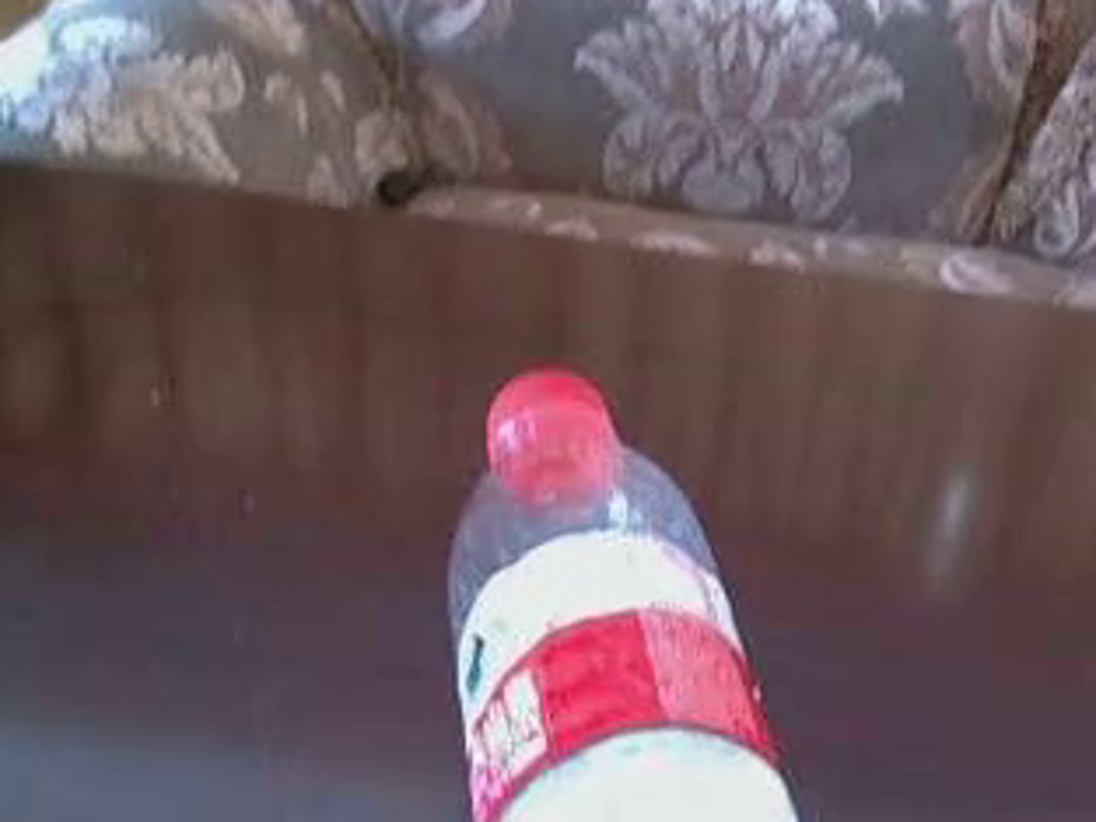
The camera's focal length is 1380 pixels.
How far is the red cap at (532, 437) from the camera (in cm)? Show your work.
True size ≈ 3.1 cm
Opposite edges: (488, 437), (614, 437)
Size in the image = 614 − 488 = 126 px
Distance = focal length × true size ÷ size in the image = 1380 × 3.1 ÷ 126 = 34.0 cm
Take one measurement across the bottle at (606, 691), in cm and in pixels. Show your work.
True size ≈ 5.5 cm
Opposite edges: (461, 705), (751, 679)
Size in the image = √((751 − 461)² + (705 − 679)²) = 291 px
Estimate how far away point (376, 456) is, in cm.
39.5
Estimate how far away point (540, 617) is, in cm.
26.2
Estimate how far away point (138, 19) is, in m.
1.169
